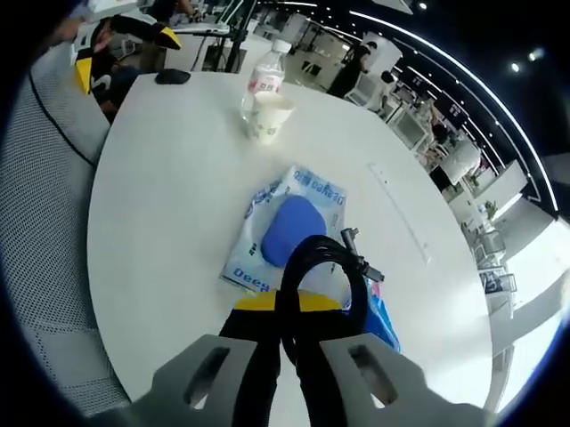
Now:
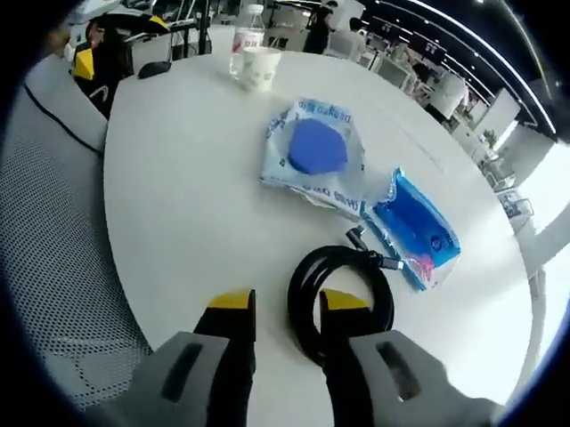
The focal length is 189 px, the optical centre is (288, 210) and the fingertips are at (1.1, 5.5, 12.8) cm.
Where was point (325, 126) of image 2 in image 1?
[312, 208]
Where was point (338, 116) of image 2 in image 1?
[332, 197]
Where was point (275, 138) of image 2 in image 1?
[254, 218]
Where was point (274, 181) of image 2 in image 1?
[235, 279]
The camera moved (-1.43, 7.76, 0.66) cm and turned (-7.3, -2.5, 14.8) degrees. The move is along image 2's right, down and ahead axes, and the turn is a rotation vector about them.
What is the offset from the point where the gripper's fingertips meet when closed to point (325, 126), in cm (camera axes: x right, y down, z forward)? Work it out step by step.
Match in image 1: (312, 208)
Lens distortion: too large to triangulate
Estimated depth ≈ 25.2 cm
Right of the camera ≈ 5.5 cm
Down from the camera ≈ -12.2 cm
From the fingertips = (right, down, depth) − fingertips = (5.5, -12.2, 25.2) − (1.1, 5.5, 12.8) = (4.4, -17.7, 12.4) cm
Between the fingers? no
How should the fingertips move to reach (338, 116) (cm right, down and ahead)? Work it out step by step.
Match in image 1: (332, 197)
Lens distortion: too large to triangulate
Estimated depth ≈ 27.6 cm
Right of the camera ≈ 8.4 cm
Down from the camera ≈ -15.4 cm
From the fingertips = (right, down, depth) − fingertips = (8.4, -15.4, 27.6) − (1.1, 5.5, 12.8) = (7.3, -20.9, 14.8) cm
Between the fingers? no
